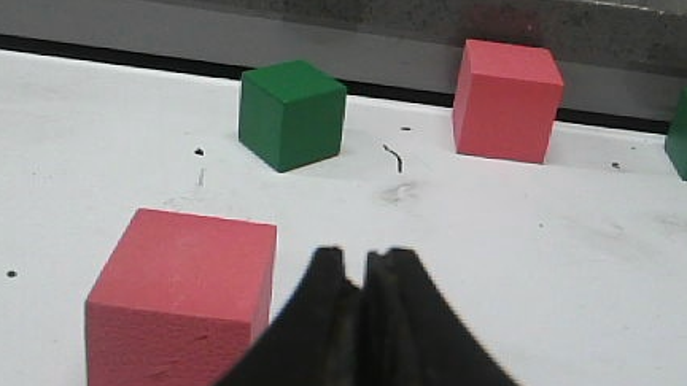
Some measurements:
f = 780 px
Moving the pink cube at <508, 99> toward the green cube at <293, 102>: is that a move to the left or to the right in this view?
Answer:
Left.
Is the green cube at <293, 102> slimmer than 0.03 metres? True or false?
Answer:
False.
